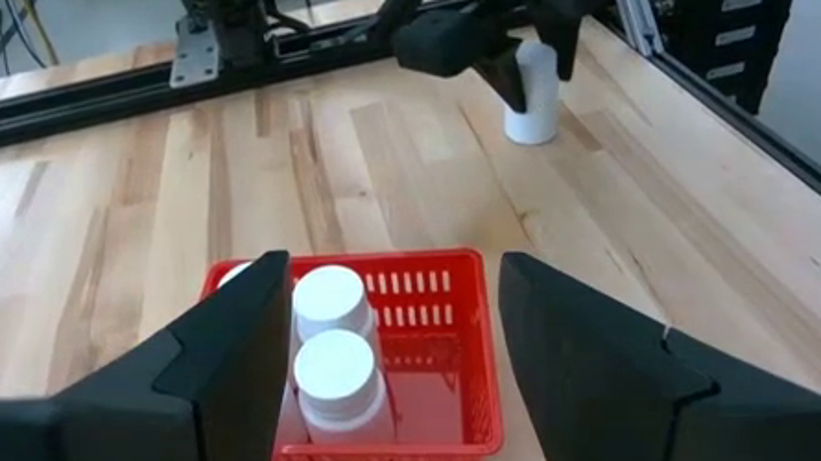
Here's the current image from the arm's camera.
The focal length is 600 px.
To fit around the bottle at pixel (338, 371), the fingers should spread 4 centimeters.
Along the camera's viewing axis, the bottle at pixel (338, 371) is 28 centimeters out.
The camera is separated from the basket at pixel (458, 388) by 36 centimeters.
